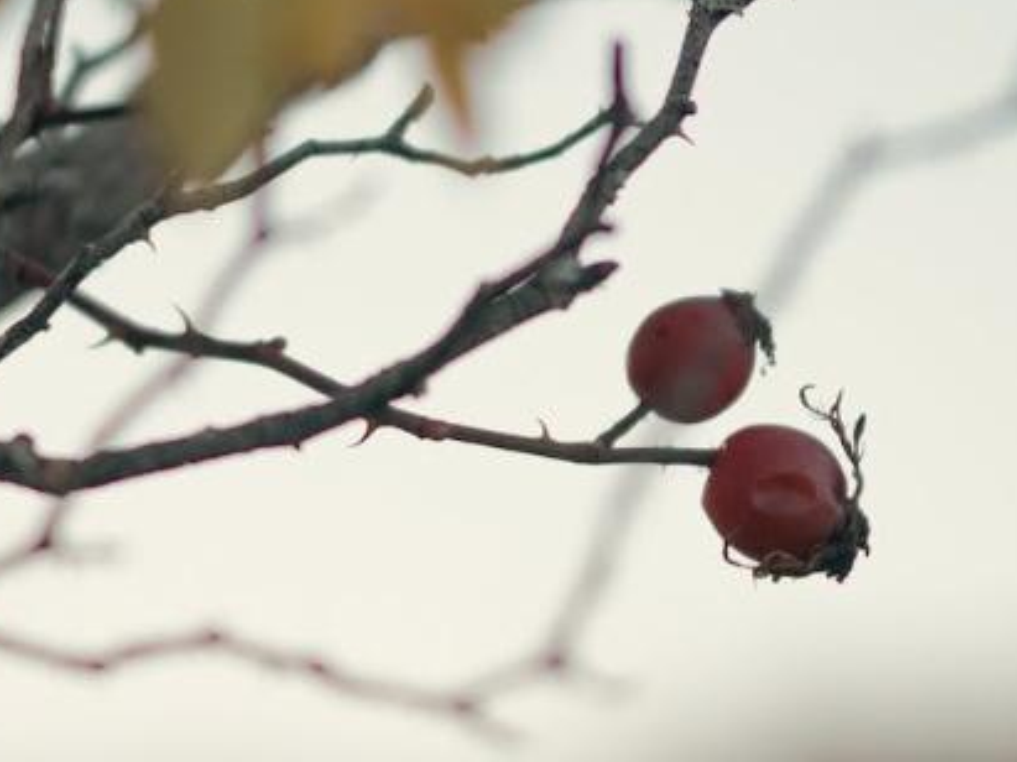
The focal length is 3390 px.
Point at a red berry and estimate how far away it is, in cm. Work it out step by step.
Location: (775, 493)
Endpoints: (716, 456), (835, 535)
Apparent size = √((835 − 716)² + (535 − 456)²) = 143 px
Real size ≈ 1.7 cm
Depth = focal length × real size ÷ apparent size = 3390 × 1.7 ÷ 143 = 40.3 cm
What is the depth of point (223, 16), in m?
0.275
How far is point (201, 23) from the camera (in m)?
0.275
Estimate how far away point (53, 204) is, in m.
0.540
